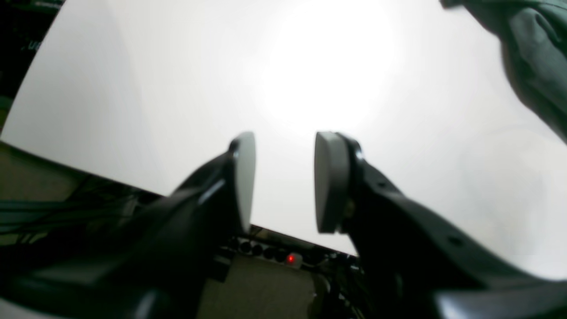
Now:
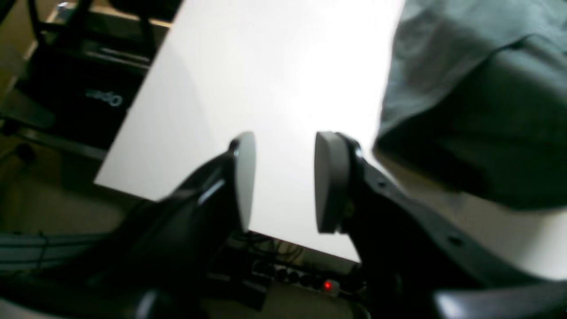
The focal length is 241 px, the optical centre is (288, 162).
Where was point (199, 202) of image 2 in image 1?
on the gripper
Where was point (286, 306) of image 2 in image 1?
[249, 277]
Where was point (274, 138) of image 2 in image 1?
[214, 100]
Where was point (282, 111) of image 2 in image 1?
[224, 69]
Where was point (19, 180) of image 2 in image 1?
out of view
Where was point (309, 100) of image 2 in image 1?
[257, 57]
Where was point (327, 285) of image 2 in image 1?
[290, 258]
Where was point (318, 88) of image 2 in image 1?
[268, 44]
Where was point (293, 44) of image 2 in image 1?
out of view
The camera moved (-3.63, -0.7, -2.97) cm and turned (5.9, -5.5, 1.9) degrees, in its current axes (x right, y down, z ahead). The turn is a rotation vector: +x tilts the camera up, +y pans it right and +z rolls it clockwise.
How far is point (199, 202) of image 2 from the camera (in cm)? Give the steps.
Same point in image 1: it moves with the camera, so can't triangulate
Depth: about 7.3 cm
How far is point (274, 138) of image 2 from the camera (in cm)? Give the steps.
Same point in image 1: (214, 100)
Lens distortion: small
Corrected for the turn = (214, 100) rotated by (-5.9, 5.5, -1.9) degrees = (238, 129)
Disparity in x = 238 - 274 = -36 px
Pixels from centre = 238 - 288 = -50 px
Depth = (focal length * move right - pixels from centre * move ahead) / disparity = (241 * (-3.63) - (-50) * (-2.97)) / (-36) = (-874.83 - 148.5) / (-36) = -1023.33 / (-36) = 28.4 cm
